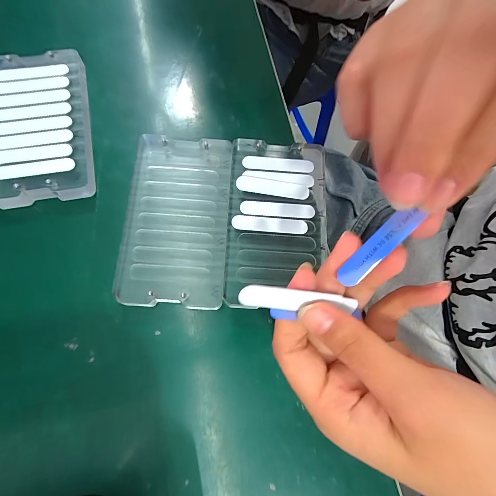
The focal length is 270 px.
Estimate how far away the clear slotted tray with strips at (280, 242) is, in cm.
18.9
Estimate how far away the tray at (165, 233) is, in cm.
18.6
